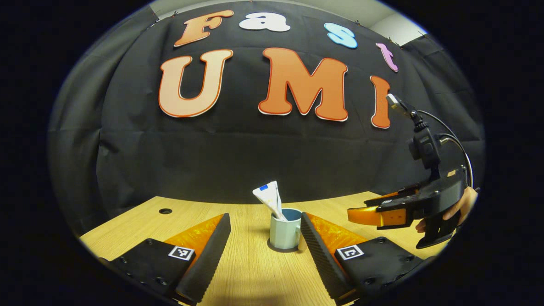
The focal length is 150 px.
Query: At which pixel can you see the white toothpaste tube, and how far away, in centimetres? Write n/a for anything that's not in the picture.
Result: [269, 198], 29.3 centimetres
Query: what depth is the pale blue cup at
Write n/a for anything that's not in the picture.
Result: 29.4 centimetres
